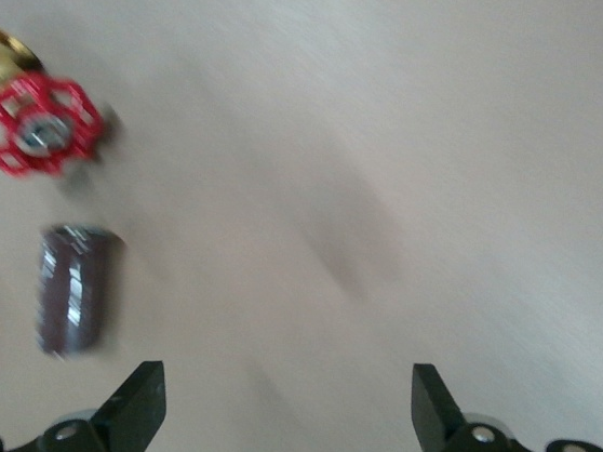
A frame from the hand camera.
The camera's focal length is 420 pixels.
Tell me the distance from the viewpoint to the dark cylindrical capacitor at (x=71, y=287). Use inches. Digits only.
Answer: 8.1
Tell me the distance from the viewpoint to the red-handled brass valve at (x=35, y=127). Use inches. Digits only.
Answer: 7.1
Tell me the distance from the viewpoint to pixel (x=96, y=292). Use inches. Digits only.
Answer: 8.5
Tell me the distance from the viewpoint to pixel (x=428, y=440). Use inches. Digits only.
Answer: 4.9
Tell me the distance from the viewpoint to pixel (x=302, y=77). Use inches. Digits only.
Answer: 7.6
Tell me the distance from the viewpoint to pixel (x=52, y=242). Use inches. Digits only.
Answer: 8.0
